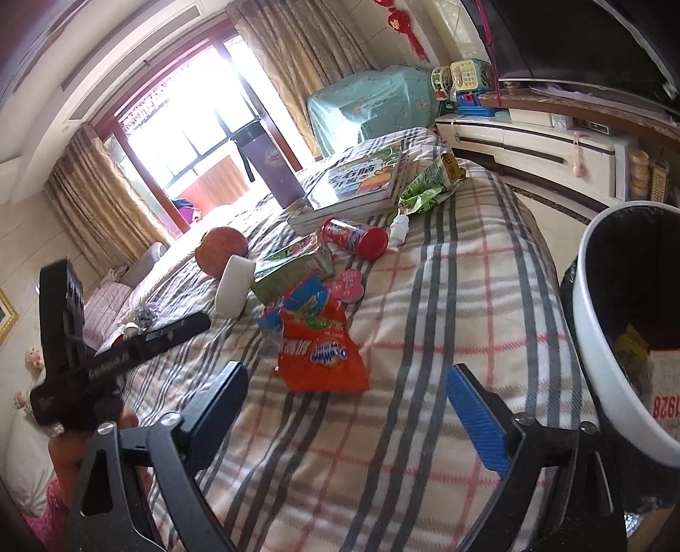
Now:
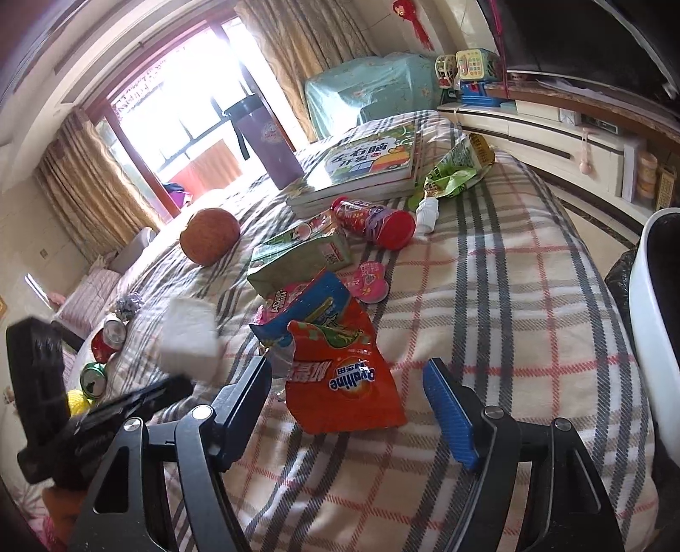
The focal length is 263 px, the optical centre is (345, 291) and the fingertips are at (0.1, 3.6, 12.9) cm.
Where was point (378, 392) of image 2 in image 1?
[348, 366]
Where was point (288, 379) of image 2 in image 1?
[280, 352]
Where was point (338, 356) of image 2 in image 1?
[317, 337]
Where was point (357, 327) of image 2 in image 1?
[333, 317]
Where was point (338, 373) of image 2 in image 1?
[317, 350]
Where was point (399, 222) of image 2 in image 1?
[374, 237]
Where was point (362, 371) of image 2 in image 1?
[336, 350]
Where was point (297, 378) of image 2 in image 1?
[286, 351]
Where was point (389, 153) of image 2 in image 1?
[375, 175]
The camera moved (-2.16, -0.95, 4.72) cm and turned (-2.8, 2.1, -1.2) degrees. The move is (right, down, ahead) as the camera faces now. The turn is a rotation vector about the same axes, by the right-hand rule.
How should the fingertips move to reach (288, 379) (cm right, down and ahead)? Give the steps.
In image 1: (280, 352)
Lens distortion: small
With the camera's turn undone = (280, 352) rotated by (2.8, -2.1, 1.2) degrees = (269, 338)
Shift in y = 338 − 379 = -41 px
Pixels from centre = 338 − 291 = 47 px
Depth = (focal length × move down − pixels from centre × move ahead) ÷ shift = (263 × (-0.95) − 47 × 4.72) ÷ (-41) = (-249.85 − 221.84) ÷ (-41) = -471.69 ÷ (-41) = 11.5 cm
Right of the camera ≈ -2.6 cm
Down from the camera ≈ 4.1 cm
From the fingertips = (right, down, depth) − fingertips = (-2.6, 4.1, 11.5) − (0.1, 3.6, 12.9) = (-2.7, 0.5, -1.4) cm
Between the fingers? maybe
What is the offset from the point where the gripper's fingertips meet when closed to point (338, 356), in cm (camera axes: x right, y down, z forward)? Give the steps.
In image 1: (317, 337)
Lens distortion: small
With the camera's turn undone = (317, 337) rotated by (2.8, -2.1, 1.2) degrees = (307, 323)
Shift in y = 323 − 356 = -33 px
Pixels from centre = 323 − 291 = 32 px
Depth = (focal length × move down − pixels from centre × move ahead) ÷ shift = (263 × (-0.95) − 32 × 4.72) ÷ (-33) = (-249.85 − 151.04) ÷ (-33) = -400.89 ÷ (-33) = 12.1 cm
Right of the camera = (x − centre x) × depth ÷ focal length = (338 − 345) × 12.1 ÷ 263 = -0.3 cm
Down from the camera = (y − centre y) × depth ÷ focal length = (356 − 291) × 12.1 ÷ 263 = 3.0 cm
From the fingertips = (right, down, depth) − fingertips = (-0.3, 3.0, 12.1) − (0.1, 3.6, 12.9) = (-0.4, -0.6, -0.8) cm
Between the fingers? yes
